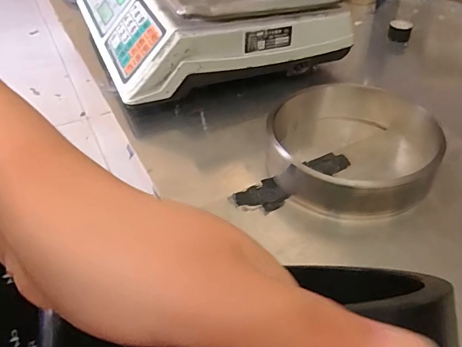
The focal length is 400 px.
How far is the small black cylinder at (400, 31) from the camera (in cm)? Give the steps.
Endpoints: (388, 31), (411, 31)
True size ≈ 4.0 cm
Size in the image = 411 − 388 = 23 px
Distance = focal length × true size / size in the image = 400 × 4.0 / 23 = 69.6 cm
